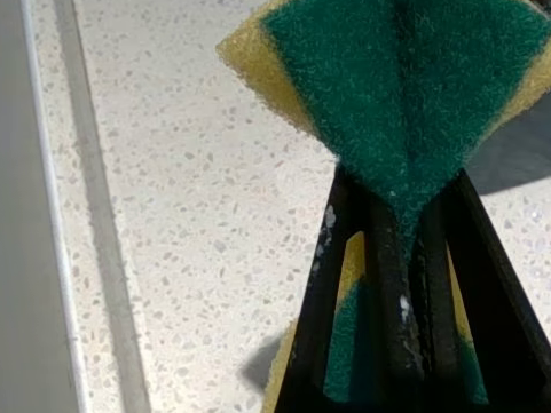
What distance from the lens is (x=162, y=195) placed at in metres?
0.357

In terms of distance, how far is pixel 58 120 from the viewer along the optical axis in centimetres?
33.1

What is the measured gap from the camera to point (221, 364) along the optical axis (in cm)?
31.7

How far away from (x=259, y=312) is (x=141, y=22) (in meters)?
0.178

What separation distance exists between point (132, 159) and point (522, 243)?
0.614ft

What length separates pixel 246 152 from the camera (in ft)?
1.189

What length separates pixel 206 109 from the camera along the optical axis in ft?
1.237

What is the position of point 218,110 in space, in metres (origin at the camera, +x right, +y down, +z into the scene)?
(-0.028, -0.048, 0.376)

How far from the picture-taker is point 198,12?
40.6cm

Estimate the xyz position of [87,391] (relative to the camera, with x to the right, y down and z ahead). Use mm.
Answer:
(-66, 66, 272)

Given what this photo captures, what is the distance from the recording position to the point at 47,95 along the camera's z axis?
0.337 meters

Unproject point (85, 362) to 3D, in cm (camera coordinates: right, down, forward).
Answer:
(-6.9, 5.7, 27.8)

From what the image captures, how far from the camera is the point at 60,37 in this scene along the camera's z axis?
1.164 feet

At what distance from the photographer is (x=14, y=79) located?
316mm
